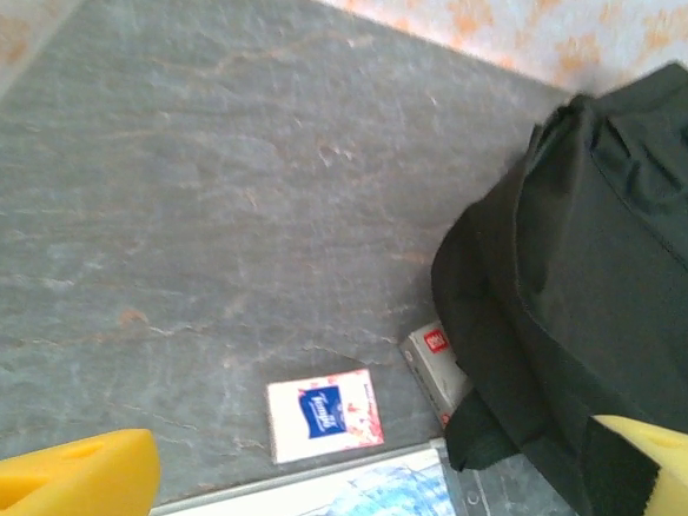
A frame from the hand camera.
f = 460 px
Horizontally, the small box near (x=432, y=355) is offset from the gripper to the right.
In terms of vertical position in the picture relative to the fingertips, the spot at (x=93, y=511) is further down.
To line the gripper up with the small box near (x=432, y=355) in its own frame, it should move 4.9 centimetres to the right and 13.7 centimetres down.
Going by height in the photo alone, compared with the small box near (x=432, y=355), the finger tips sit lower.
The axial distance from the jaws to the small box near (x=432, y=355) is 21.7 centimetres.
